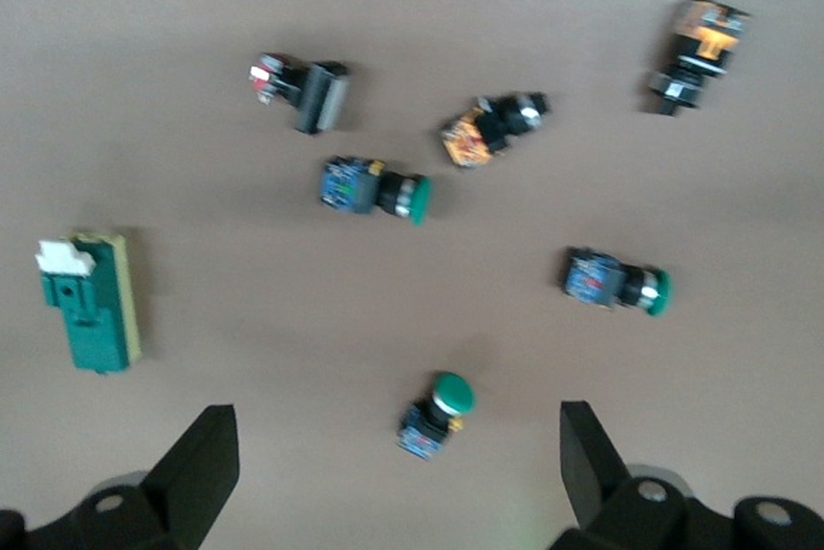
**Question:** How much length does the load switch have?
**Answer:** My estimate is 122 mm.

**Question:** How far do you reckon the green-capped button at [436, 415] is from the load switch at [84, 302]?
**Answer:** Approximately 301 mm.

